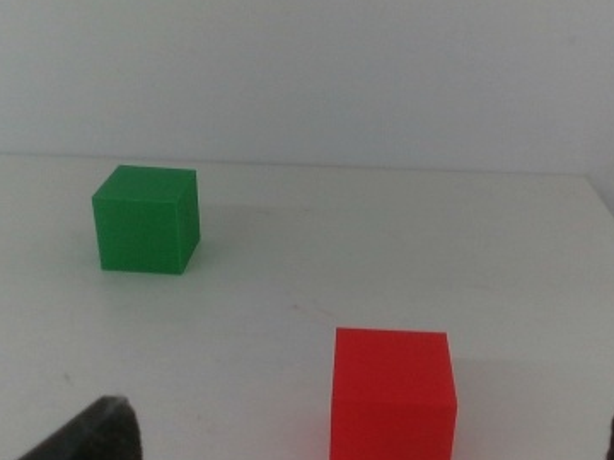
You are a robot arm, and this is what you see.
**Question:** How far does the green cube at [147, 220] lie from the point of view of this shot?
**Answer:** 47.3 cm

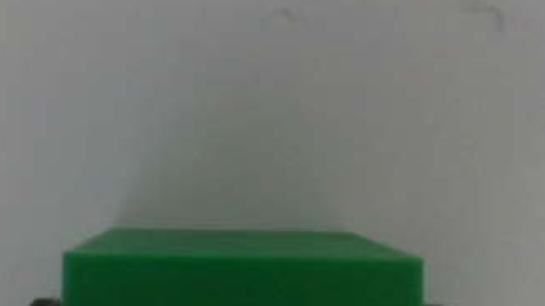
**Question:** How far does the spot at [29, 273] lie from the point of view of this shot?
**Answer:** 15.3 cm

